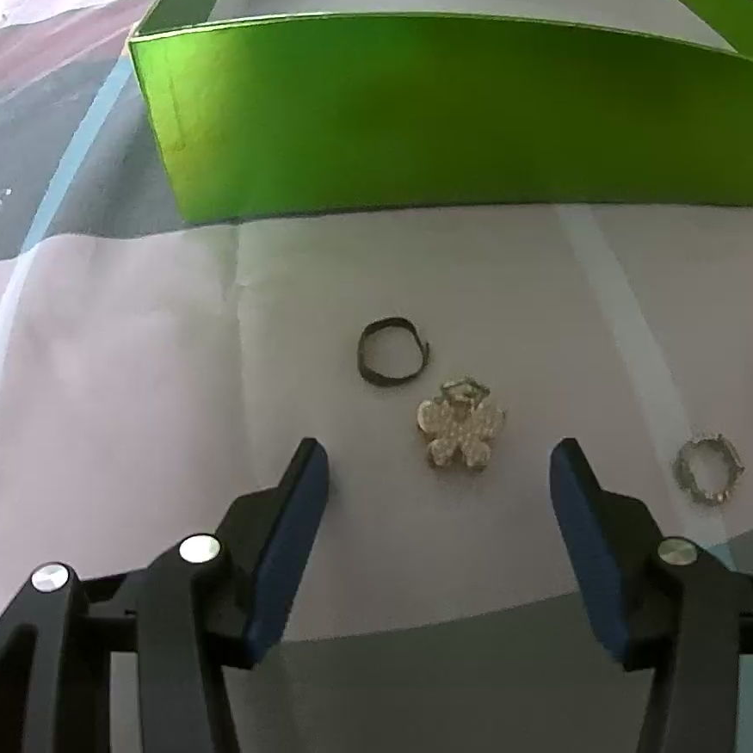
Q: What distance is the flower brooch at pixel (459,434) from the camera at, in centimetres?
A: Estimated at 13.1cm.
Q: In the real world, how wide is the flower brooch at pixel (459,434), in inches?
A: 0.9in, roughly.
